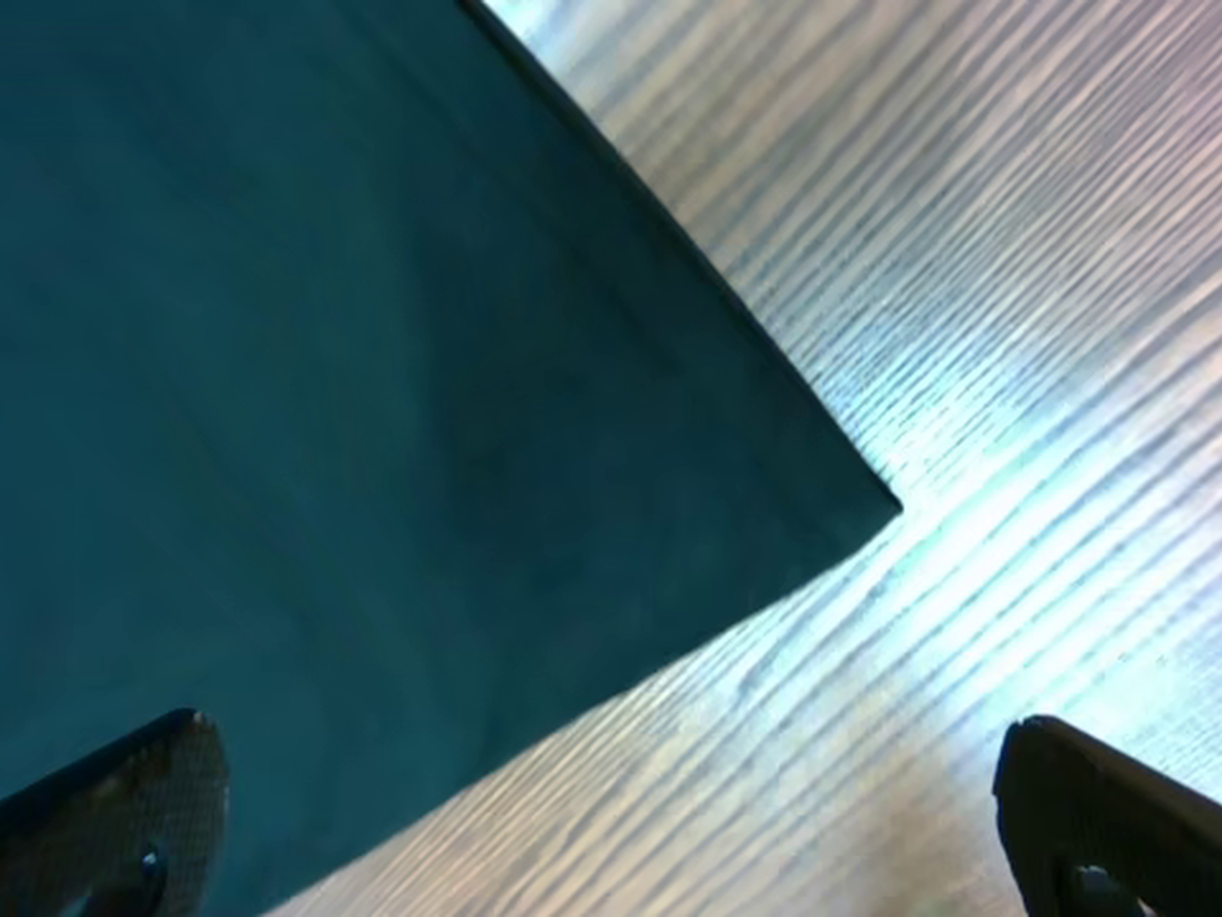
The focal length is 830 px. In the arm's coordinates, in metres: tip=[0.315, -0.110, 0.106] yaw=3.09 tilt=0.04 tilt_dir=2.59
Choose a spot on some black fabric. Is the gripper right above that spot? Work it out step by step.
Black fabric: pixel (319, 444)
Spot straight below the gripper: (594, 391)
Offset right in the image ≈ -0.068 m
Offset up in the image ≈ -0.014 m
Image right, in the arm's axes = (cos(yaw), sin(yaw)) = (cos(3.09), sin(3.09)) = (-0.999, 0.052)
Image up, in the arm's axes = (-sin(yaw), cos(yaw)) = (-0.052, -0.999)
Move = offset right × image right + offset up × image up = -0.068 × (-0.999, 0.052) + (-0.014) × (-0.052, -0.999) = (0.069, 0.010) m
Target = tip + move = (0.315, -0.110) + (0.069, 0.010) = (0.384, -0.100) m
Length of the move = √(0.069² + 0.010²) = 0.070 m
Lined up (within 0.02 m)? 0.070 ≥ 0.02, so no
